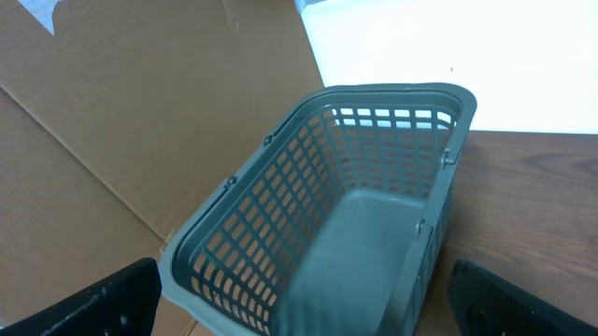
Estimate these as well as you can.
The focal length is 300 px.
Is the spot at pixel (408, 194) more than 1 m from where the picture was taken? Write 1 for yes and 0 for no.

0

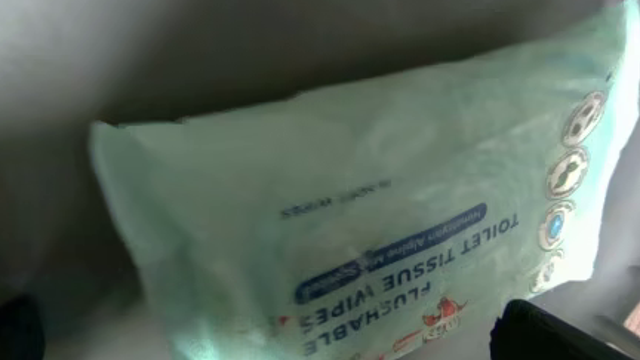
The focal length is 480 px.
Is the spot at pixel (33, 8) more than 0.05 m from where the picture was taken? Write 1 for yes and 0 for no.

1

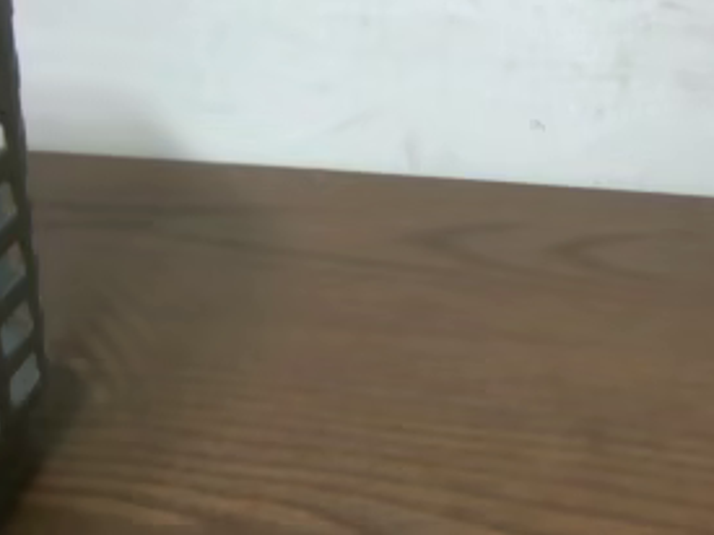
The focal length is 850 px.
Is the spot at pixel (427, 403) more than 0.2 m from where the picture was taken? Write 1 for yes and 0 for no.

1

